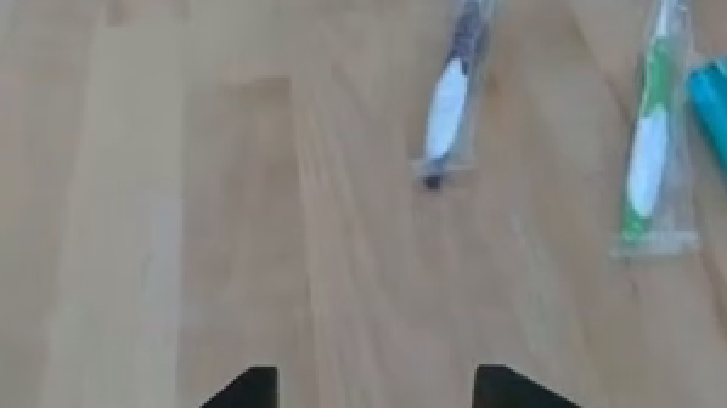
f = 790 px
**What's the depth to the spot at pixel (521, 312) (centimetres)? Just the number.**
28

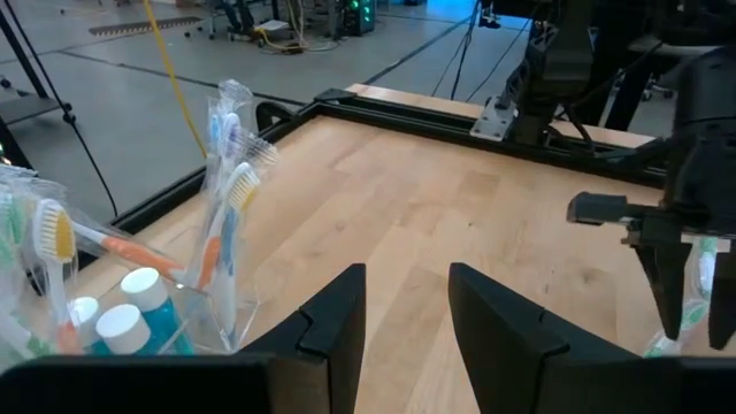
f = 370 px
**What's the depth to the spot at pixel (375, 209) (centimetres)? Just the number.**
46

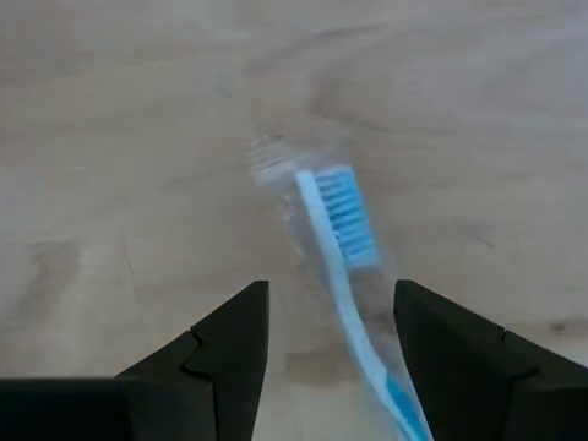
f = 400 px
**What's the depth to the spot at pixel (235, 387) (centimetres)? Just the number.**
7

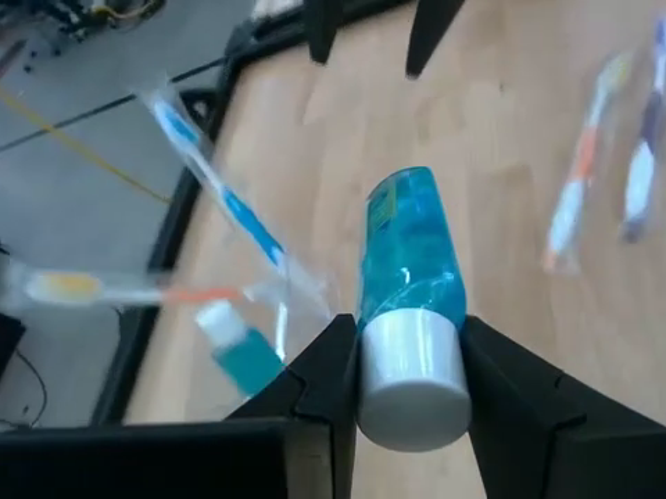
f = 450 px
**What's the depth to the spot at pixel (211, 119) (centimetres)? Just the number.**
56

